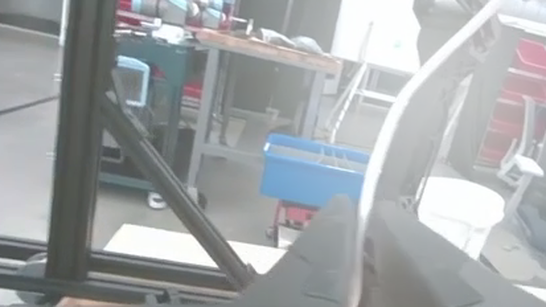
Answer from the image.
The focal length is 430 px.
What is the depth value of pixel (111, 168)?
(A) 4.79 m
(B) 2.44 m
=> B
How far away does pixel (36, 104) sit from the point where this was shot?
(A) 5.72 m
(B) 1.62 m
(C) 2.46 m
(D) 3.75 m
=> D
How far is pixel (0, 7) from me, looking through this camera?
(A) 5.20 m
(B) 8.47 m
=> A
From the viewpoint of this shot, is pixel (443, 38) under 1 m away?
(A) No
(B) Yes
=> B
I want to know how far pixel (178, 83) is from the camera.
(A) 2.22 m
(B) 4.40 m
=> A
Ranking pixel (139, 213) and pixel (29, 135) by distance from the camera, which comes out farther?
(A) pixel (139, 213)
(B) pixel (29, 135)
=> B
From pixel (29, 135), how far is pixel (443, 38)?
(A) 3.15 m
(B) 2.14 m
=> A
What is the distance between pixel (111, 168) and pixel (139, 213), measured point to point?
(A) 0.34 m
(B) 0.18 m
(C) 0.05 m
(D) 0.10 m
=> A
